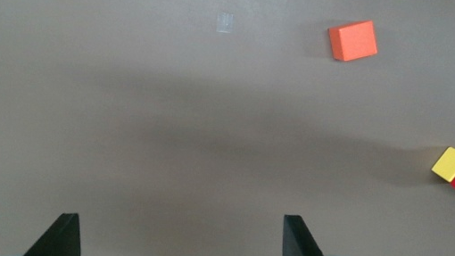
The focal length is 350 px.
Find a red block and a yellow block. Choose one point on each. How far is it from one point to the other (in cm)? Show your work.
Red block: at (353, 39), depth ≈ 49.8 cm
Yellow block: at (452, 160), depth ≈ 54.9 cm
Gap across the image ≈ 25.9 cm
Depth gap = 54.9 − 49.8 = 5.1 cm
Total distance = √(gap across the image² + depth gap²) = √(25.9² + 5.1²) = 26.4 cm
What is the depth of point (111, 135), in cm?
58.5
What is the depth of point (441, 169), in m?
0.560
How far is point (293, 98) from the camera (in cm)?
56.4
